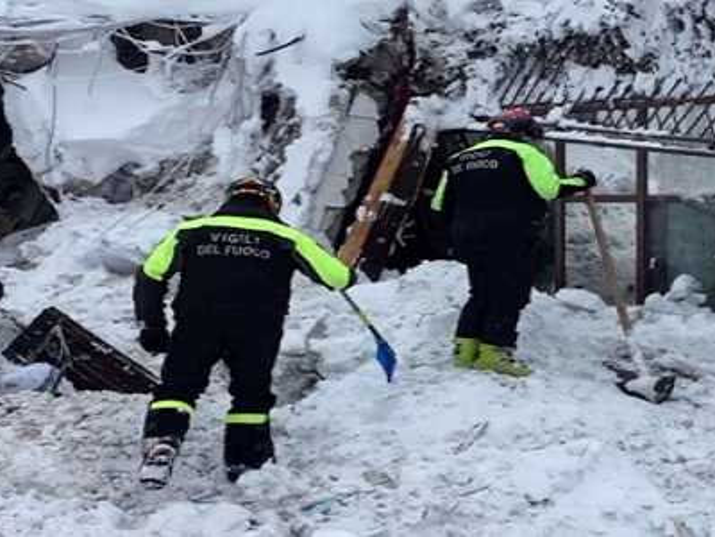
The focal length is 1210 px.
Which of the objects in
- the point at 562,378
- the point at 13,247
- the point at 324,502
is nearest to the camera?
the point at 324,502

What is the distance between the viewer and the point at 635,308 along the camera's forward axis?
292 inches

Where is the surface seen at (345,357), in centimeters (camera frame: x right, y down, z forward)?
(-6, 49, 675)

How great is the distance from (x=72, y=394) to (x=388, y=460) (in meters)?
2.03

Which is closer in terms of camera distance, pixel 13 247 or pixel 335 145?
pixel 335 145

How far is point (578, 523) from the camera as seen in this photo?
15.8 ft

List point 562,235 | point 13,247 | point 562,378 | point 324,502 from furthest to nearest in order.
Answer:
point 13,247, point 562,235, point 562,378, point 324,502

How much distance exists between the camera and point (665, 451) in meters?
5.46

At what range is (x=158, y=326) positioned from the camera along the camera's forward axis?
18.6ft

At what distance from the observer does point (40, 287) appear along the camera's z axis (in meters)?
8.92

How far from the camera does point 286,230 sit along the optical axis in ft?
17.9

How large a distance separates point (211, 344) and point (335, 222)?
3654mm

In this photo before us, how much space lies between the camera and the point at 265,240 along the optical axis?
5.38m

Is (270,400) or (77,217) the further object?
(77,217)

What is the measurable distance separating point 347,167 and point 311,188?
0.32 m

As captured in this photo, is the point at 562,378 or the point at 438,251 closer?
the point at 562,378

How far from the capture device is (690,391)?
6293 millimetres

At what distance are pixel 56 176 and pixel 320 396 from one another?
14.9 feet

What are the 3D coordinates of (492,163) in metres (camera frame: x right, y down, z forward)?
(0.74, -0.57, 6.55)

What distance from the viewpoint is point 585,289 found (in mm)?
8156

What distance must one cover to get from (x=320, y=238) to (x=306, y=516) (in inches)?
158

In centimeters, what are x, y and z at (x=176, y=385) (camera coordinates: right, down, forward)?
(-79, 51, 530)

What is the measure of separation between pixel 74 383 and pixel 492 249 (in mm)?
2636
